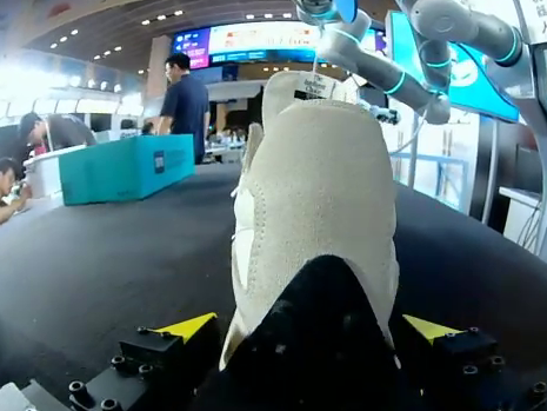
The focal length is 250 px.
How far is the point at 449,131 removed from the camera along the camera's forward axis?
9.656ft

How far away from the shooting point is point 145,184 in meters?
0.51

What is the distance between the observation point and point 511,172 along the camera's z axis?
1.26 metres

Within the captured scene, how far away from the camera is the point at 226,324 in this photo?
14.8 cm

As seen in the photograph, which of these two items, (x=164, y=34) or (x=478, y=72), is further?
(x=164, y=34)

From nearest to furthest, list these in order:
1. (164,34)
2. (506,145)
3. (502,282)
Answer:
(502,282), (506,145), (164,34)

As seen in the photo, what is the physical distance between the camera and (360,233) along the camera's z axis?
71 millimetres

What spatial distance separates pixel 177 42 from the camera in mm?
6088

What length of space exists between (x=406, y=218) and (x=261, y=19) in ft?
25.08

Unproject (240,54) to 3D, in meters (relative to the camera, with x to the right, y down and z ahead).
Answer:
(-1.095, -4.333, 6.226)

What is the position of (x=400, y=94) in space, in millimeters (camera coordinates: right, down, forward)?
(356, -333, 609)

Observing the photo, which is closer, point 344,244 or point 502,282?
point 344,244

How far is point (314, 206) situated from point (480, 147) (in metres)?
2.15

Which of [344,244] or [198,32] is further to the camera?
[198,32]

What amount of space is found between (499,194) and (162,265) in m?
2.20

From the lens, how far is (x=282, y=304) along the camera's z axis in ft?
0.22

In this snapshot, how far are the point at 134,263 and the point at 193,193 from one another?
0.31m

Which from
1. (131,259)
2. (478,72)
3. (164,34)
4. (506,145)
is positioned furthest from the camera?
(164,34)

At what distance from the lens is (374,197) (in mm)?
72

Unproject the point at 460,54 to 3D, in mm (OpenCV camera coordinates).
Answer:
(1171, -1052, 1074)

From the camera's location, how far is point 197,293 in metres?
0.18

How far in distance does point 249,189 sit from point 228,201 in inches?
15.03

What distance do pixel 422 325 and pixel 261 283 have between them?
0.07 meters
